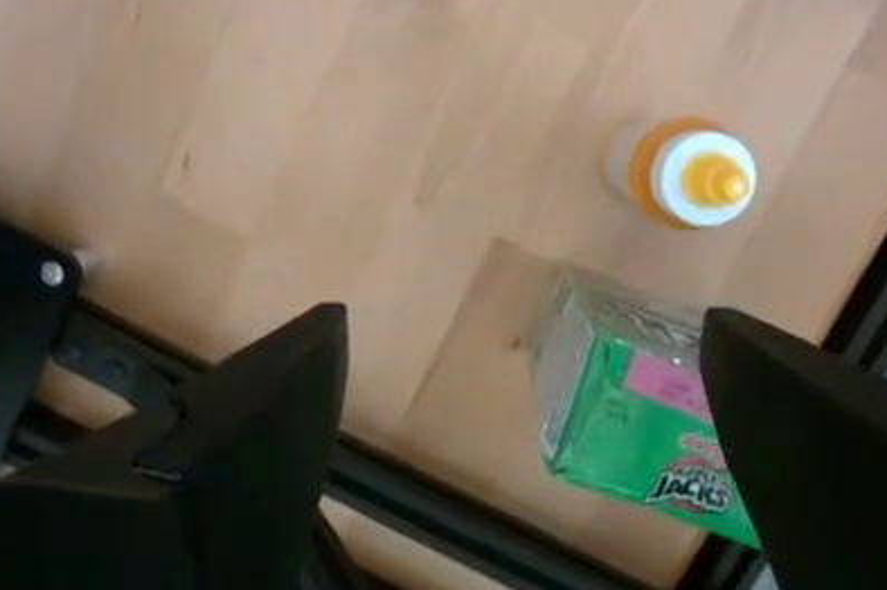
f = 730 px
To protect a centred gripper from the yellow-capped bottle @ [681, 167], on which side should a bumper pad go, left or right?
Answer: right
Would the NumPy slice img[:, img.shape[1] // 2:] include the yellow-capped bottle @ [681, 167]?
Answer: yes
